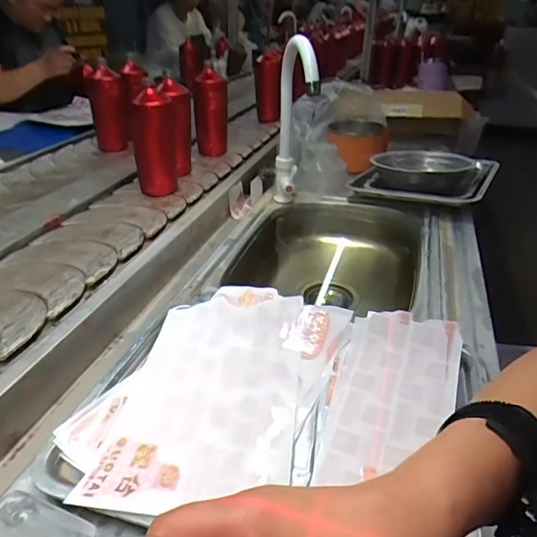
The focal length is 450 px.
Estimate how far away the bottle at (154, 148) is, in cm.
88.0
